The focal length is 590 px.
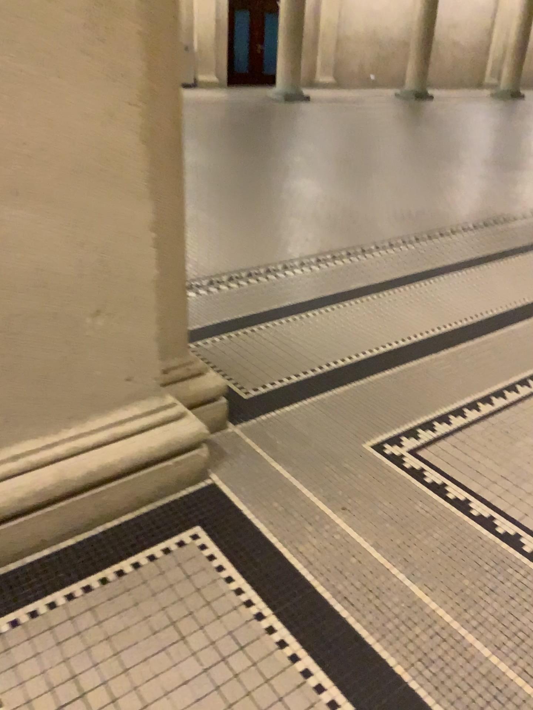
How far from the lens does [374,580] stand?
1.40 metres

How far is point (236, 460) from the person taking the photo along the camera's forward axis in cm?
177

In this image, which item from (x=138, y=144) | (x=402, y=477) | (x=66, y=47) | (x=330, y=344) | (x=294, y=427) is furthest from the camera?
(x=330, y=344)

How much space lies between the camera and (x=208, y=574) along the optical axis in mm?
1388

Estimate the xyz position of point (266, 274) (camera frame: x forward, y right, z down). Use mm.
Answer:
(3260, 6, -401)

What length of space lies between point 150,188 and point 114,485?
2.44 ft

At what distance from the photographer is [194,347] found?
2410 mm

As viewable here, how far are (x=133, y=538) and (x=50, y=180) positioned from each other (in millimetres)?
871

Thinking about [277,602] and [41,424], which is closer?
[277,602]

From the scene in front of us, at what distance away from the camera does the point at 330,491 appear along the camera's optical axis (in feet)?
5.49

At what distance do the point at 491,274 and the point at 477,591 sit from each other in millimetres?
2374

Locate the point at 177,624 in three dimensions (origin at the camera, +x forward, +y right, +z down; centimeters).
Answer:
(127, -19, 59)

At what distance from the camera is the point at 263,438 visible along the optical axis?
1883 millimetres

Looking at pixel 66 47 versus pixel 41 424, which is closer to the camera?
pixel 66 47

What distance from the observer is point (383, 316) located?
280cm

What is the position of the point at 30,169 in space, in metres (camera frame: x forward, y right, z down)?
(1.17, -0.47, -0.35)

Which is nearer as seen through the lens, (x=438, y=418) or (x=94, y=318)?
(x=94, y=318)

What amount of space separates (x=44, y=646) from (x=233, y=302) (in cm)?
188

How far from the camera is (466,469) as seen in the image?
5.86 feet

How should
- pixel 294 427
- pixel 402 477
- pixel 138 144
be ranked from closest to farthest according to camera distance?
pixel 138 144 < pixel 402 477 < pixel 294 427

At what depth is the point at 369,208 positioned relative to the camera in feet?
14.9

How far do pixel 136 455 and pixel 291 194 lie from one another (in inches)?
140

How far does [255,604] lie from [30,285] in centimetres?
85
